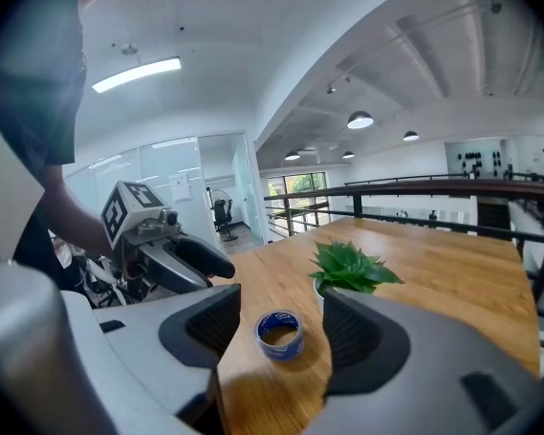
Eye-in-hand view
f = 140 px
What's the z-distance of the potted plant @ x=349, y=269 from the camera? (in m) 0.225 meters.
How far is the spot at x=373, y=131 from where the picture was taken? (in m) 4.769 meters.
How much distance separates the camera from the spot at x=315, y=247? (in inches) 25.2 inches.
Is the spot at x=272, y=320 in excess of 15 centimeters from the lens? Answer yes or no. Yes.
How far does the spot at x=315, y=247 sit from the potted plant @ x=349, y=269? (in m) 0.422 meters.
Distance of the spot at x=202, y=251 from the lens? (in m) 0.206 meters.
